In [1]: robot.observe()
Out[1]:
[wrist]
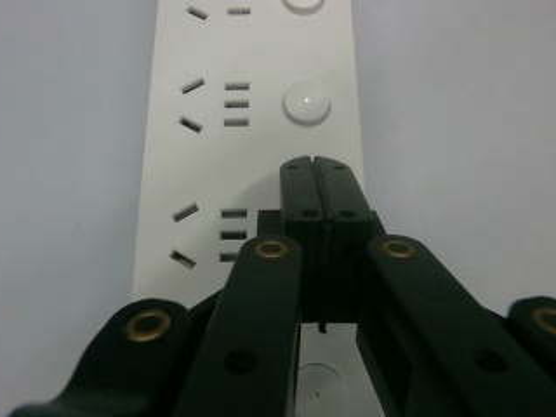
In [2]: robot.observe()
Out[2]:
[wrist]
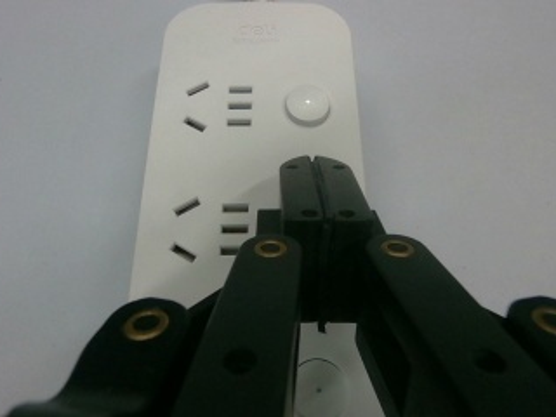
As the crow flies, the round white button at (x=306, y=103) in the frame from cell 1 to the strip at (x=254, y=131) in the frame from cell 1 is 0.8 in.
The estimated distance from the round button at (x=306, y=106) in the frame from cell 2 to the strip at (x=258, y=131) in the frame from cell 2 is 0.7 in.
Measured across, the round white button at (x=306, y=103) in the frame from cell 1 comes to 0.6 in.
